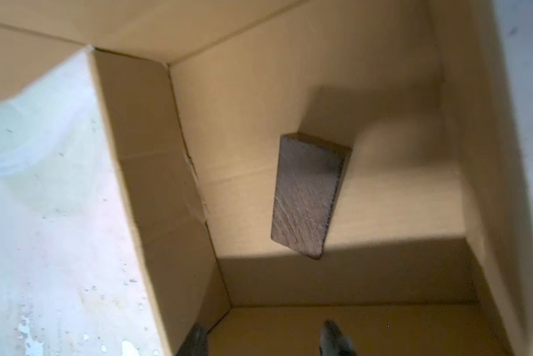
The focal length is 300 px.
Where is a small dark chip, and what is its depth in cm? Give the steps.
Position in the image: (310, 194)
Endpoints: (287, 247), (318, 137)
Size in pixels = √((318 - 287)² + (247 - 137)²) = 114 px
True size ≈ 5.9 cm
Depth = focal length × true size / size in pixels = 300 × 5.9 / 114 = 15.5 cm
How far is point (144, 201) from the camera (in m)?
0.153
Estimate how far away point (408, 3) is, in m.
0.128
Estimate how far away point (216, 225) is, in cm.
18.8
